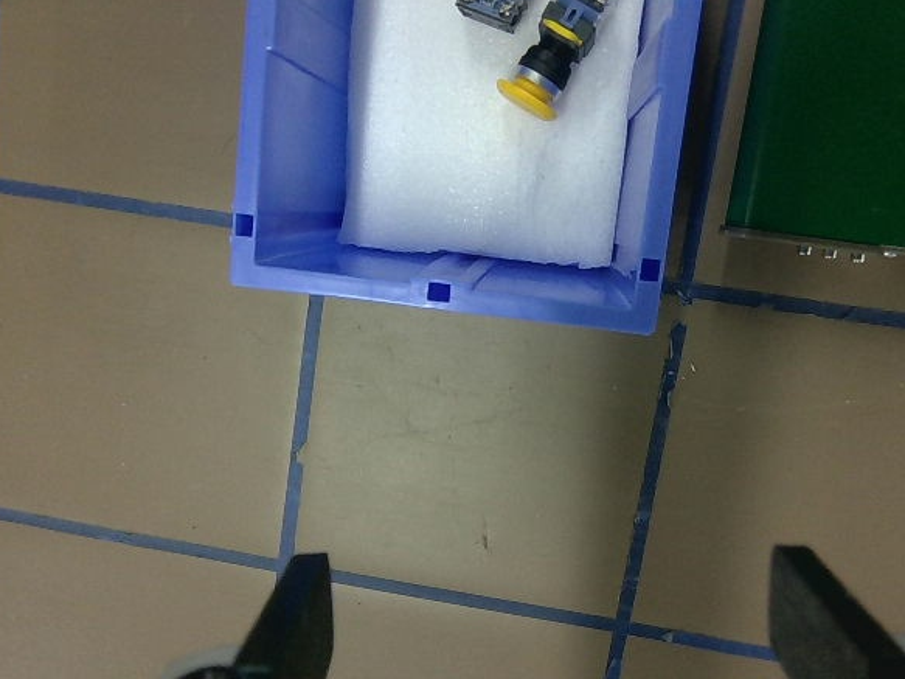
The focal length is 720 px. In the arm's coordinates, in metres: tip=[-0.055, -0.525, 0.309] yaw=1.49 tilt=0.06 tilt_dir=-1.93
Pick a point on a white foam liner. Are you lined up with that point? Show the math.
White foam liner: at (486, 181)
Going straight down, the gripper lands at: (539, 350)
Error right in the picture: about -0.031 m
Error up in the picture: about 0.108 m
Picture right, in the arm's axes = (cos(yaw), sin(yaw)) = (cos(1.49), sin(1.49)) = (0.081, 0.997)
Picture up, in the arm's axes = (-sin(yaw), cos(yaw)) = (-0.997, 0.081)
Move = error right * picture right + error up * picture up = -0.031 * (0.081, 0.997) + 0.108 * (-0.997, 0.081) = (-0.110, -0.022) m
Goal = tip + move = (-0.055, -0.525) + (-0.110, -0.022) = (-0.165, -0.547) m
Distance to move = sqrt((-0.110)^2 + (-0.022)^2) = 0.112 m
Lined up (within 0.02 m)? 0.112 >= 0.02, so no
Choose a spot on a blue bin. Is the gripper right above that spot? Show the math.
Blue bin: at (436, 288)
Going straight down, the gripper lands at: (539, 350)
Error right in the picture: about -0.047 m
Error up in the picture: about 0.051 m
Picture right, in the arm's axes = (cos(yaw), sin(yaw)) = (cos(1.49), sin(1.49)) = (0.081, 0.997)
Picture up, in the arm's axes = (-sin(yaw), cos(yaw)) = (-0.997, 0.081)
Move = error right * picture right + error up * picture up = -0.047 * (0.081, 0.997) + 0.051 * (-0.997, 0.081) = (-0.055, -0.043) m
Goal = tip + move = (-0.055, -0.525) + (-0.055, -0.043) = (-0.110, -0.568) m
Distance to move = sqrt((-0.055)^2 + (-0.043)^2) = 0.070 m
Lined up (within 0.02 m)? 0.070 >= 0.02, so no
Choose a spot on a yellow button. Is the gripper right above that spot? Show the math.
Yellow button: at (561, 31)
Going straight down, the gripper lands at: (539, 350)
Error right in the picture: about 0.013 m
Error up in the picture: about 0.183 m
Picture right, in the arm's axes = (cos(yaw), sin(yaw)) = (cos(1.49), sin(1.49)) = (0.081, 0.997)
Picture up, in the arm's axes = (-sin(yaw), cos(yaw)) = (-0.997, 0.081)
Move = error right * picture right + error up * picture up = 0.013 * (0.081, 0.997) + 0.183 * (-0.997, 0.081) = (-0.181, 0.028) m
Goal = tip + move = (-0.055, -0.525) + (-0.181, 0.028) = (-0.236, -0.497) m
Distance to move = sqrt((-0.181)^2 + 0.028^2) = 0.183 m
Lined up (within 0.02 m)? 0.183 >= 0.02, so no
